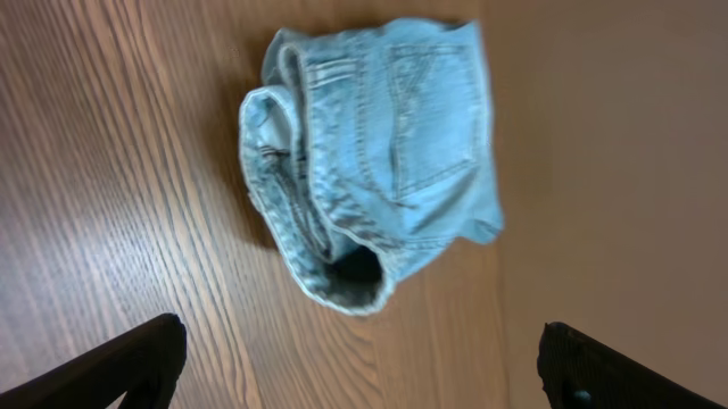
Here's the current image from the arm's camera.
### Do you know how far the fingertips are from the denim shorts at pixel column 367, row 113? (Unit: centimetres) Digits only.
21.4

